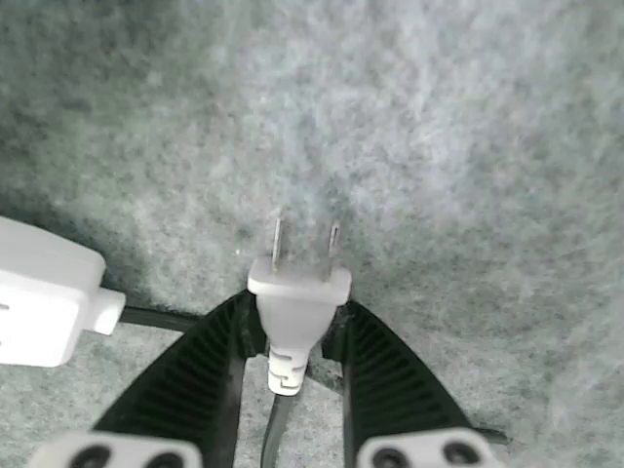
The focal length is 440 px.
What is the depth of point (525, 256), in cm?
11.6
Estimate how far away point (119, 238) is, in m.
0.120
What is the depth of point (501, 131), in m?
0.100
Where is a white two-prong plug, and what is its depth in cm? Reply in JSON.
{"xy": [297, 285], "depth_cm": 11.5}
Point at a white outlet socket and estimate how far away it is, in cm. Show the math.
Location: (44, 307)
Endpoints: (62, 238), (62, 364)
Size in the image = 364 - 238 = 126 px
Actual size: about 3.2 cm
Depth = focal length * actual size / size in the image = 440 * 3.2 / 126 = 11.2 cm
